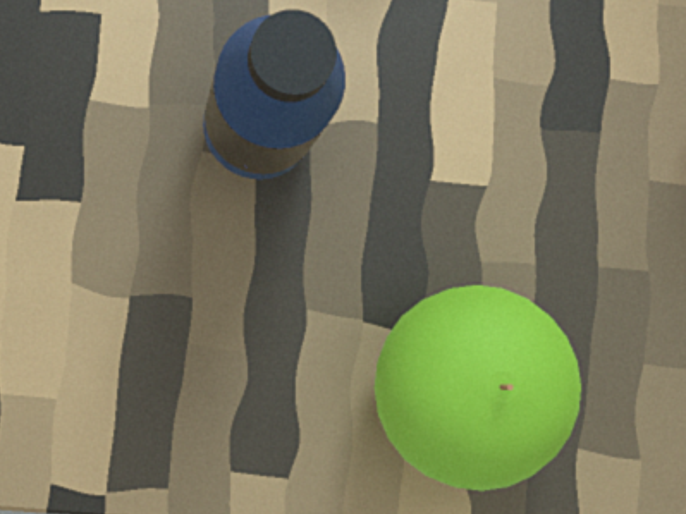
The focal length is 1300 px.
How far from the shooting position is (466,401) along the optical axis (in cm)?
49.9

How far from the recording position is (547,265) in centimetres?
58.8

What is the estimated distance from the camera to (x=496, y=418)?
0.500m

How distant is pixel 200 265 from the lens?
563 mm

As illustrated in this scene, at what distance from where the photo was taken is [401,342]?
51.9cm

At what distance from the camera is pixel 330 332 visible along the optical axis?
569 mm

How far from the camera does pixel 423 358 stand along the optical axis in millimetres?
508
